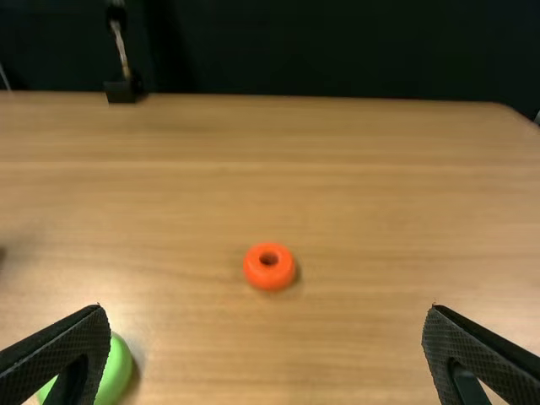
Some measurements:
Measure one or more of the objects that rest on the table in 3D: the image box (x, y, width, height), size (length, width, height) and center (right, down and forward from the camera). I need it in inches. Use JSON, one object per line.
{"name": "orange ring", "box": [243, 243, 52, 47], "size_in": [1.6, 1.5, 0.8], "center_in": [0.0, 2.3, 10.9]}

